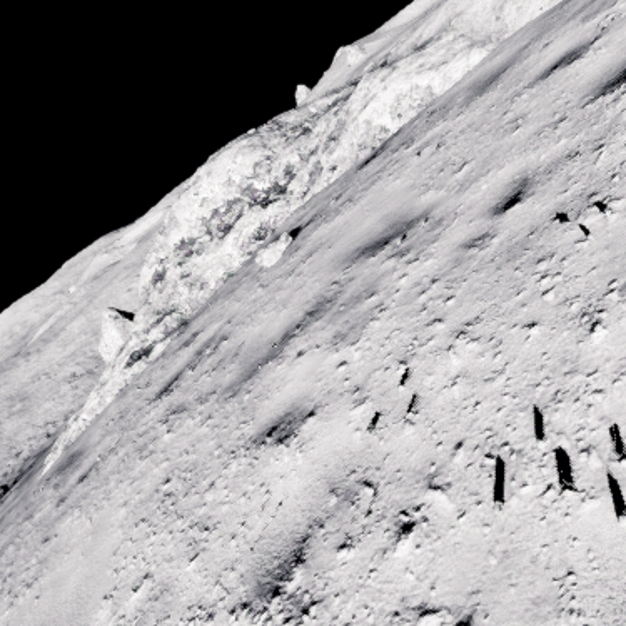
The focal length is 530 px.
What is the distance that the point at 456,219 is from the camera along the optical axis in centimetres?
415

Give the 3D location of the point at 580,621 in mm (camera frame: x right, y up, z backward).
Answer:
(917, -1037, -1886)

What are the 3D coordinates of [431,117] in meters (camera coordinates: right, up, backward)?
(1.53, 2.52, -6.50)

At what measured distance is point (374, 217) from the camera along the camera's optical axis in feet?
17.9

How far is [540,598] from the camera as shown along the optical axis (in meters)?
2.02

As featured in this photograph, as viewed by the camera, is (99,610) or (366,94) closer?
(99,610)

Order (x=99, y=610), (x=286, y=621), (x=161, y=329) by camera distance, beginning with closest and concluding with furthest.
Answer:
(x=286, y=621) → (x=99, y=610) → (x=161, y=329)

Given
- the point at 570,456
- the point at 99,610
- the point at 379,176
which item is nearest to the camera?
the point at 570,456

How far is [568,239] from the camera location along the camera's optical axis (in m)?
3.00

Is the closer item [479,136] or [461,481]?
[461,481]

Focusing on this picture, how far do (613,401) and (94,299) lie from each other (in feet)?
263

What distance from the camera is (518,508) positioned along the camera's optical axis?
2.28 meters

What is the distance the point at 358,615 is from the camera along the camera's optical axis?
257 centimetres

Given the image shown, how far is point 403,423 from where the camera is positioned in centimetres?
307

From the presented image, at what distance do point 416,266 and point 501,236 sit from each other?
772 mm

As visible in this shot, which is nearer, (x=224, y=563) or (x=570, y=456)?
(x=570, y=456)

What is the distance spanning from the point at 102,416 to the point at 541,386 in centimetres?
753

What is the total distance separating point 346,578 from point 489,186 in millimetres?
2956

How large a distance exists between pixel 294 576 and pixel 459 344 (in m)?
1.53

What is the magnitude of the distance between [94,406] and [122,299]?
6070 cm

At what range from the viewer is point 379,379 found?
3483 millimetres

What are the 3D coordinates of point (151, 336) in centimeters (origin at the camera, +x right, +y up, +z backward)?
(-285, -35, -987)

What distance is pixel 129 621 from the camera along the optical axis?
12.8ft
